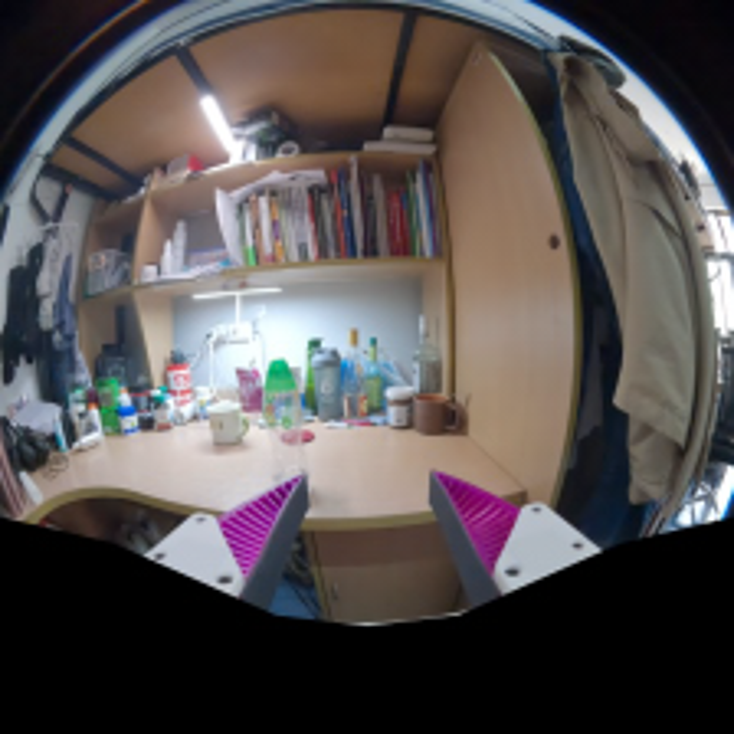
Q: Not the pixel distance, the real one: how far is the point at 499,280 from the pale wooden desk at 329,476 (millimetres)? Reply in plain English.
A: The vector from the point at 499,280 to the pale wooden desk at 329,476 has a length of 502 millimetres.
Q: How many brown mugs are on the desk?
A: There is one brown mug on the desk.
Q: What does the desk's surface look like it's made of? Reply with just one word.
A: Wood
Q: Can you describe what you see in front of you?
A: I'm facing a pale desk cluttered with bottles, mugs and jars along its back, with a shelf full of books and a lit lamp above it. Clothes hang on both sides, including a beige coat on the right. The two jaws of my gripper, with magenta ridged inner faces, reach in from the bottom.
